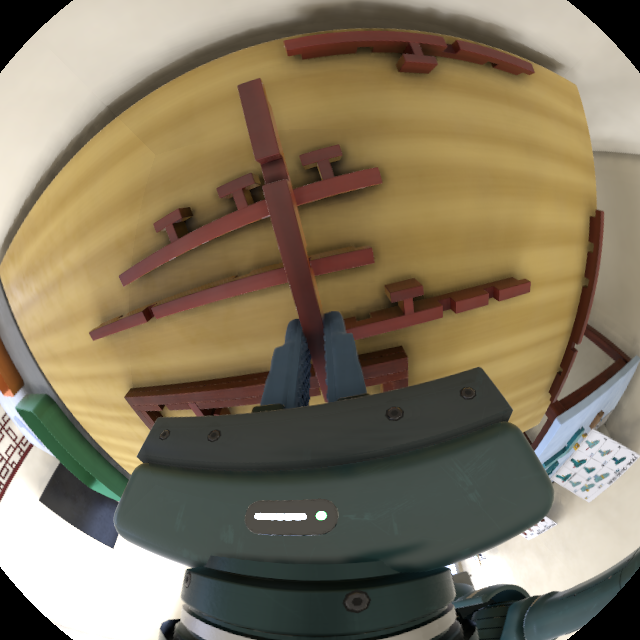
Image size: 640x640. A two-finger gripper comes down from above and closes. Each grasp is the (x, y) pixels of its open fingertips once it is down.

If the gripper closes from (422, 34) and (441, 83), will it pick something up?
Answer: Yes

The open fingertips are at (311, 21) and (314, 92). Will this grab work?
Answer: No

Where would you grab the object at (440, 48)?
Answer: [[429, 30], [445, 71]]

